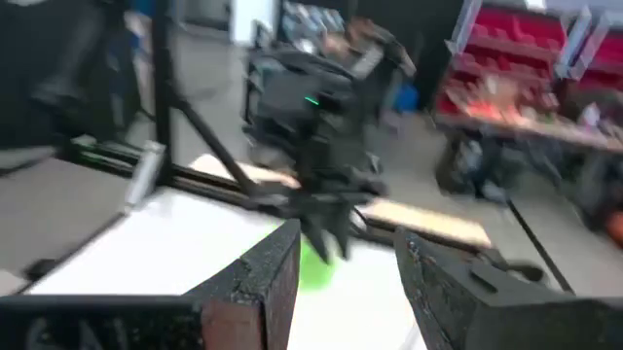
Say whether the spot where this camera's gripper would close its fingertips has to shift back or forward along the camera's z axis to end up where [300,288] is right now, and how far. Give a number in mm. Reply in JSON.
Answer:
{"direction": "forward", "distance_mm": 402}

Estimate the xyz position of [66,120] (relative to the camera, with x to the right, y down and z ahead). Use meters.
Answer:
(-0.554, -0.127, 0.702)

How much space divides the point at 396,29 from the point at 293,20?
1.787 m

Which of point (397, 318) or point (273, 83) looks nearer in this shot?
point (273, 83)

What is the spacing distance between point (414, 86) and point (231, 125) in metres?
2.273

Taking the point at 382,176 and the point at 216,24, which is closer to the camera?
the point at 382,176

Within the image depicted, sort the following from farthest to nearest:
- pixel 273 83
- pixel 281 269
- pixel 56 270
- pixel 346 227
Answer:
pixel 56 270, pixel 346 227, pixel 273 83, pixel 281 269

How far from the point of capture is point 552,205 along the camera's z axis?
9.243 feet

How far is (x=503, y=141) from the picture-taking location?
2628 millimetres

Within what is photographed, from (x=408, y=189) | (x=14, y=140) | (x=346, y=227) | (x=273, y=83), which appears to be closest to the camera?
(x=273, y=83)

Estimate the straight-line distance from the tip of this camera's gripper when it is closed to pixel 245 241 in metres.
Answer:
0.502

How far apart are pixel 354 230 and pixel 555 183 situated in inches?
135.35

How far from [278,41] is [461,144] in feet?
5.711

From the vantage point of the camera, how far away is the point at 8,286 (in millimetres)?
425

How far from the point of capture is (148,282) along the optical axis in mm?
469

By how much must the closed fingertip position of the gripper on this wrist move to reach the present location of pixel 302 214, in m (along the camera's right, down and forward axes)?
(-0.024, 0.029, 0.285)

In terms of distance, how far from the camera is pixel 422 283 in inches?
3.24

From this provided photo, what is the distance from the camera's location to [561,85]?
3478mm

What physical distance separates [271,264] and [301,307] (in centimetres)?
44.4

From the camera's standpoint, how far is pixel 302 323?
1.494 ft

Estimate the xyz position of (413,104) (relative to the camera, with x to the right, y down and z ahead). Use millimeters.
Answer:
(1237, -891, 3886)

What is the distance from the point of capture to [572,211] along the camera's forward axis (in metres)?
2.784

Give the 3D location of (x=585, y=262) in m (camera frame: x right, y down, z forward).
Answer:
(1.880, 0.597, 2.154)

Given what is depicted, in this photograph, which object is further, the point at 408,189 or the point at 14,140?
the point at 408,189

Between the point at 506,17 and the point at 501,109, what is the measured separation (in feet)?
4.490

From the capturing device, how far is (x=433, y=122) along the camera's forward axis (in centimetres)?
403.8

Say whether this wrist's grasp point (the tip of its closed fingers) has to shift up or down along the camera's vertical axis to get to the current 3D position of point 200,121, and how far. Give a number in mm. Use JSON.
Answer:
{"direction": "up", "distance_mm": 126}
